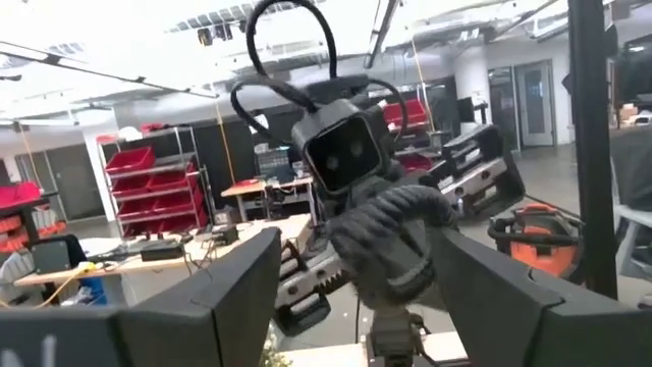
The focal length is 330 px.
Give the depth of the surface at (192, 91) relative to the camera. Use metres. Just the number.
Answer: 5.05
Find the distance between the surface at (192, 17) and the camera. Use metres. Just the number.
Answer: 3.56
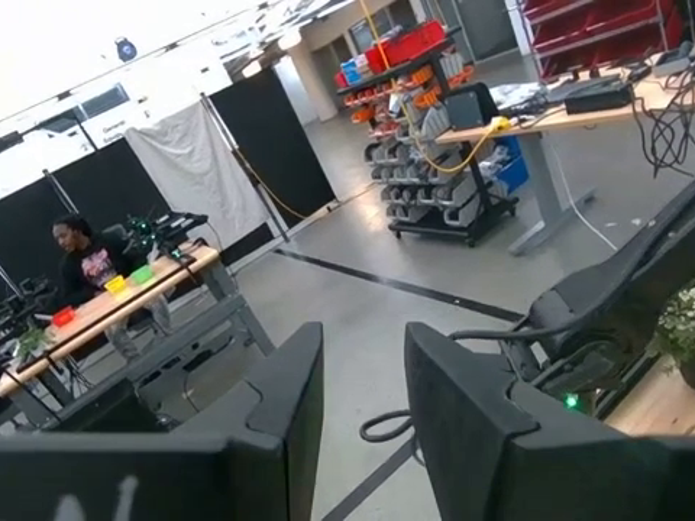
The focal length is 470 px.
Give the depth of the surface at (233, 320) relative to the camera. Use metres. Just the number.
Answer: 2.99
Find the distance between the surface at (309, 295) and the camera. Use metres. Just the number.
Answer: 3.68
